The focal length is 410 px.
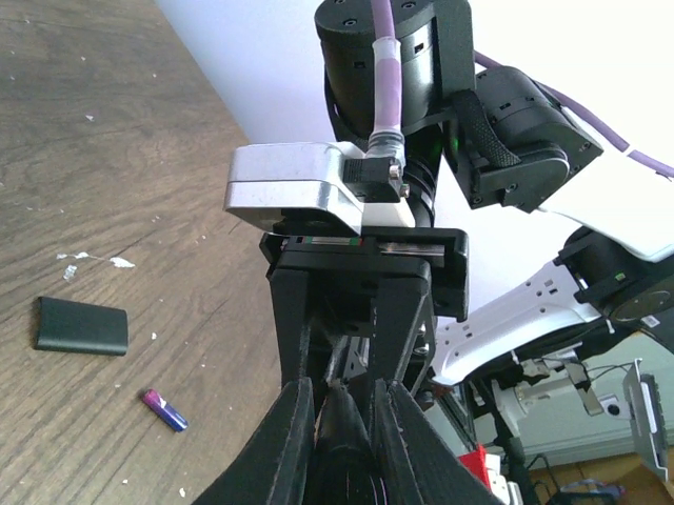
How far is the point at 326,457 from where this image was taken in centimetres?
7.4

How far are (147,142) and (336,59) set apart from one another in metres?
0.37

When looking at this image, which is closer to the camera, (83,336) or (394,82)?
(394,82)

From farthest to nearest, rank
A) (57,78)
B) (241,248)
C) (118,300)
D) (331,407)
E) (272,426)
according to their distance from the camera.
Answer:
(241,248), (57,78), (118,300), (331,407), (272,426)

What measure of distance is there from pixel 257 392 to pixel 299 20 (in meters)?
0.59

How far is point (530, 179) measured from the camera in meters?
0.23

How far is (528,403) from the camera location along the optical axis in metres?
1.44

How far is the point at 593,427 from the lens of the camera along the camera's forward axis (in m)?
3.07

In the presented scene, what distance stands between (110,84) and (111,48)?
0.223ft

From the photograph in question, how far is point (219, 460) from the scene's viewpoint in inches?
14.09

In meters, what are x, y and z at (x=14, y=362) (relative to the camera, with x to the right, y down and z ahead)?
(-0.207, 0.067, 0.258)

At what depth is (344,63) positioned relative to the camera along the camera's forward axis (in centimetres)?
19.0

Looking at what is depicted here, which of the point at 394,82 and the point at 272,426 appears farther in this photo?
the point at 394,82

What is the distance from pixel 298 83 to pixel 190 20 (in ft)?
0.70

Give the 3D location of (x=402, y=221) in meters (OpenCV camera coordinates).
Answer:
(0.028, -0.016, 0.190)

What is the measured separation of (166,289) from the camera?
1.308 feet

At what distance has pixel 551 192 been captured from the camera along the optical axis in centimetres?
24.6

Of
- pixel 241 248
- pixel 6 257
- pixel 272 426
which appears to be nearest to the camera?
pixel 272 426

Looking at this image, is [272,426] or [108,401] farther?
[108,401]

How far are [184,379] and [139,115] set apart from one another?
31.9 centimetres

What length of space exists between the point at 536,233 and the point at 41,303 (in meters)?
0.75

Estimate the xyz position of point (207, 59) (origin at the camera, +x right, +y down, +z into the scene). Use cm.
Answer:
(-23.6, -34.8, 72.4)

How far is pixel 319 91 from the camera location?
2.372ft
